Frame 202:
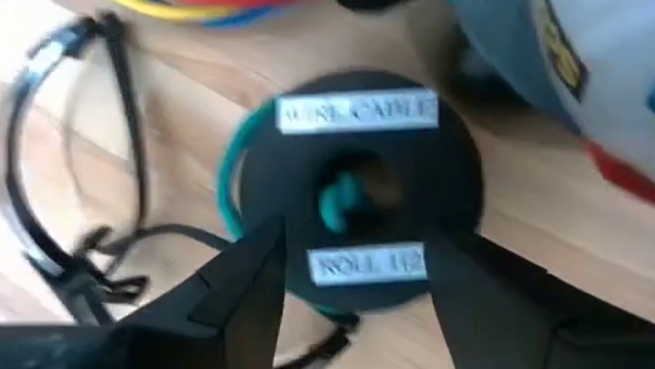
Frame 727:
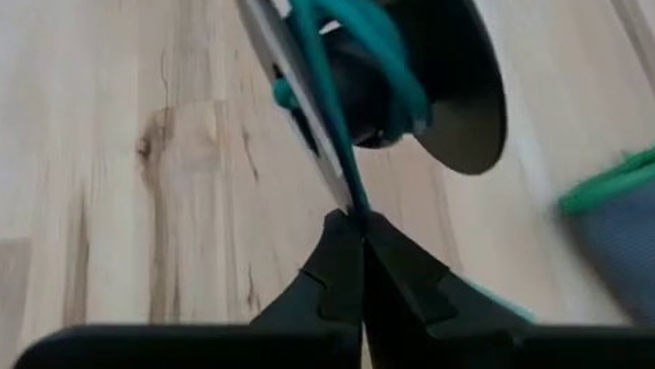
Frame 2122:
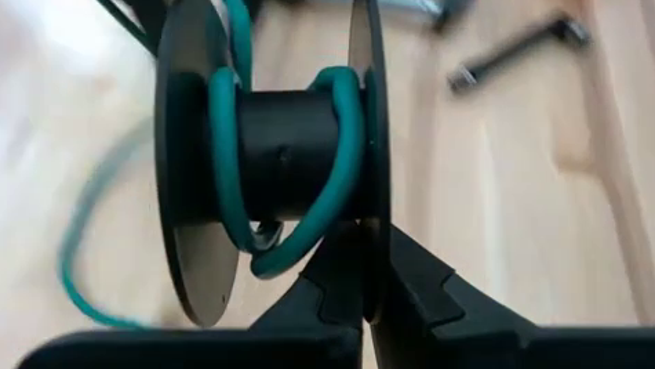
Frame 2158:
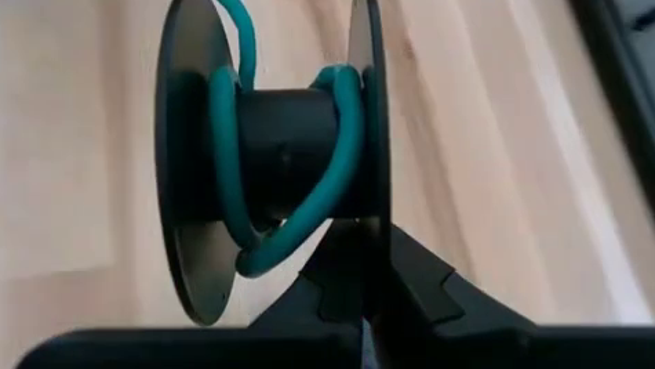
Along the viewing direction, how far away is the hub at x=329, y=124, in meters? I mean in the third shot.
Approximately 0.098 meters
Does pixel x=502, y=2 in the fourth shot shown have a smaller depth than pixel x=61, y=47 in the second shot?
No
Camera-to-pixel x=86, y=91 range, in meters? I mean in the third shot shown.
Approximately 0.320 meters
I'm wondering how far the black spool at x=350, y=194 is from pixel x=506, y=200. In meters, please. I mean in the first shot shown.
Approximately 0.061 meters
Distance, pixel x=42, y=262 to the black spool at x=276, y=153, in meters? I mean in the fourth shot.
Approximately 0.145 meters
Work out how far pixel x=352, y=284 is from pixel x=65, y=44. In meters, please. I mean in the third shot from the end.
Approximately 0.222 meters
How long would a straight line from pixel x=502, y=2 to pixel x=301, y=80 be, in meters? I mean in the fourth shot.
Approximately 0.168 meters
